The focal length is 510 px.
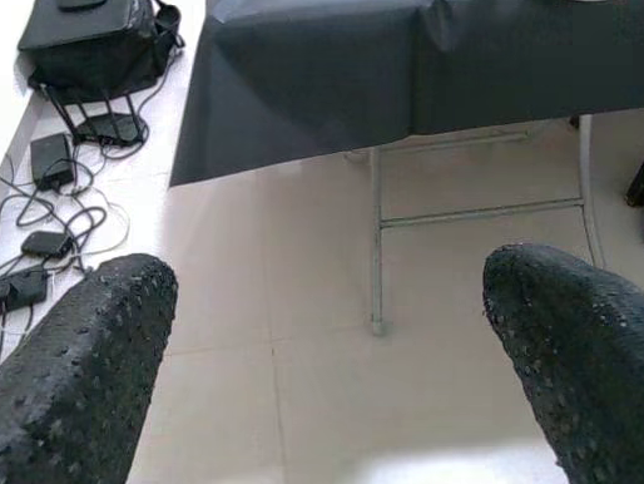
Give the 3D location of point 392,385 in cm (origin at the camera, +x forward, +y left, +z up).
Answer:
(91.8, -12.5, -25.5)

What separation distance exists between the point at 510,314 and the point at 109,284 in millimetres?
69

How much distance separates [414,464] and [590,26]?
27.28 inches

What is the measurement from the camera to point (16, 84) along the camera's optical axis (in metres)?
1.428

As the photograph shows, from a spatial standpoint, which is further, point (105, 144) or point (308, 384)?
point (105, 144)

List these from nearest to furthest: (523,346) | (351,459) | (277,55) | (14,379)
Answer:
(14,379) → (523,346) → (277,55) → (351,459)

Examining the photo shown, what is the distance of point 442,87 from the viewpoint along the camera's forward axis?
0.407m

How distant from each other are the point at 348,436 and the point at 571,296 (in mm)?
854

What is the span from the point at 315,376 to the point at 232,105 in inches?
25.79

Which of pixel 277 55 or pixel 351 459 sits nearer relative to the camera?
pixel 277 55

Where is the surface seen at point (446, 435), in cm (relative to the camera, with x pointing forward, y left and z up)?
(86.1, -20.6, -32.1)

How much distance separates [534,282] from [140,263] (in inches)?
2.67

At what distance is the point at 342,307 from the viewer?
1031 millimetres

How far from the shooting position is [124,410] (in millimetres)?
73

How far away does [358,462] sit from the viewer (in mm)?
845

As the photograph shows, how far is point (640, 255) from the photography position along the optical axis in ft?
3.494

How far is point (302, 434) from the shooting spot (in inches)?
34.54

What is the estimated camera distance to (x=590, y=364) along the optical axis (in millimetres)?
73

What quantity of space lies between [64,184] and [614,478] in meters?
1.459

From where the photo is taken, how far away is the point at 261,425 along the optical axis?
35.03 inches

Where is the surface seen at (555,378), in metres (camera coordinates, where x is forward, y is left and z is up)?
(0.081, -0.036, -0.021)

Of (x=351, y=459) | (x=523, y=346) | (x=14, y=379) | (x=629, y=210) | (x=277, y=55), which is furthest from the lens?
(x=629, y=210)
